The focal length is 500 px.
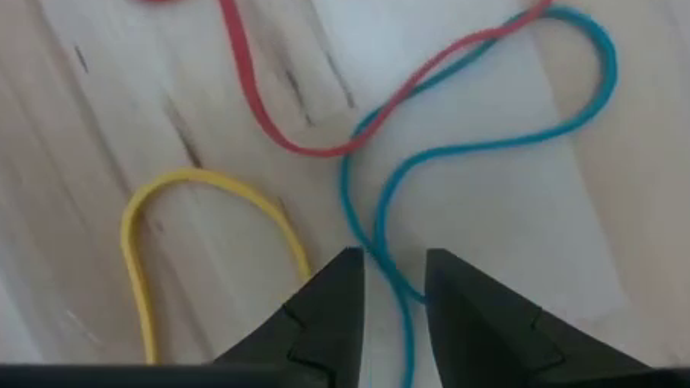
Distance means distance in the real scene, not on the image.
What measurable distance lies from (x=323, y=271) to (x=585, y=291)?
0.224 ft

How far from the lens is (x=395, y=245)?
0.114 meters

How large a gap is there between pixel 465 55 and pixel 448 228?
0.040 metres

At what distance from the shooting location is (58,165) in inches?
4.19

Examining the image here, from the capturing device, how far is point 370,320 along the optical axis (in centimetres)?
11.6

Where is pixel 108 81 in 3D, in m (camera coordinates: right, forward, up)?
(-0.050, 0.105, 0.024)

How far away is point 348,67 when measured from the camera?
0.109 metres

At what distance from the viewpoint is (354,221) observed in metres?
0.112

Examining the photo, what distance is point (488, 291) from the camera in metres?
0.083

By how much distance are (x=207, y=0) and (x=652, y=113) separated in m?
0.105

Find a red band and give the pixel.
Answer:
[241, 57]

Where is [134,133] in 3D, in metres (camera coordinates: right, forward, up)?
(-0.045, 0.107, 0.013)

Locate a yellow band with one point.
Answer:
[140,195]

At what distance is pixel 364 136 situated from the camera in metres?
0.110

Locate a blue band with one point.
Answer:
(530,139)

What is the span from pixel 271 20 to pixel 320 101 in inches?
0.80

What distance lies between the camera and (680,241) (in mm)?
119
